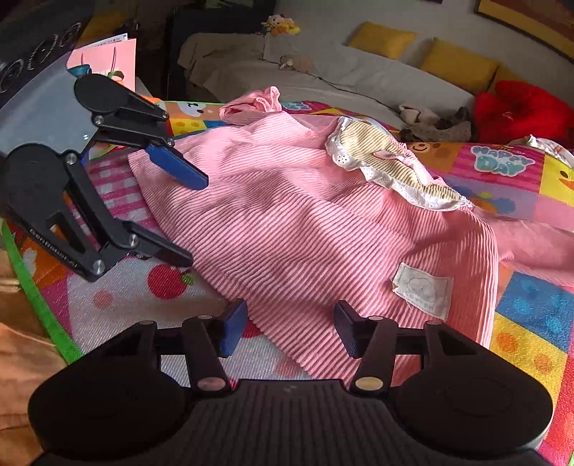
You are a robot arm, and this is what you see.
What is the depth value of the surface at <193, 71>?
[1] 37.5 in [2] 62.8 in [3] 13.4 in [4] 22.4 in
[2] 62.8 in
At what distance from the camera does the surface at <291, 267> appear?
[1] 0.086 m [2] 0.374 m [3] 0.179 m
[3] 0.179 m
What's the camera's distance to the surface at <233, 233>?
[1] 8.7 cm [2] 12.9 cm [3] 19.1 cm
[3] 19.1 cm
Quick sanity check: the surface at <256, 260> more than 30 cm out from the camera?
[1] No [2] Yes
[1] No
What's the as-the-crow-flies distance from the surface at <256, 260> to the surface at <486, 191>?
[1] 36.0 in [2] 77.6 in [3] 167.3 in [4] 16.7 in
[4] 16.7 in
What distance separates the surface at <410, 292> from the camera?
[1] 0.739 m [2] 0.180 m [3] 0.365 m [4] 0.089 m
[2] 0.180 m
